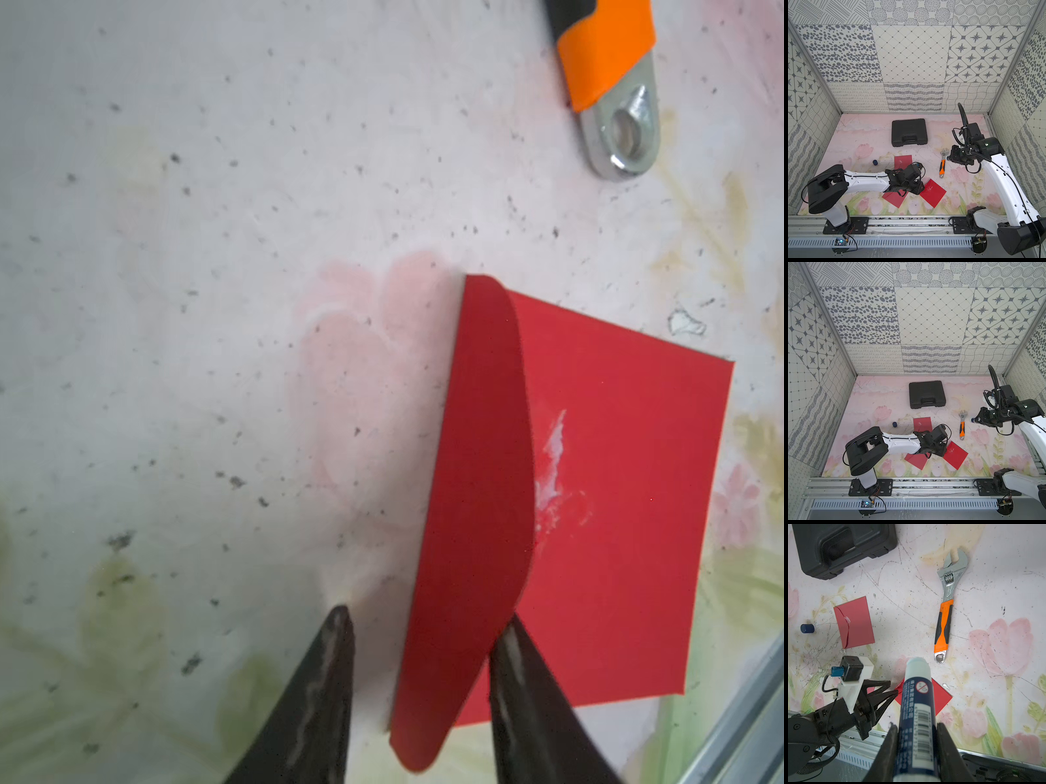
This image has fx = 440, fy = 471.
Which way should I jog the tool to line it up with the envelope at (625, 421), left or right? Answer in a sentence.
Relative to the end effector, the envelope at (625, 421) falls on the right.
How far ahead of the fingertips, in the direction they point, is the envelope at (625, 421)? No need to be exact. Answer in a sentence.
Moving straight along its axis, the tool tip reaches the level of the envelope at (625, 421) after 2 inches.
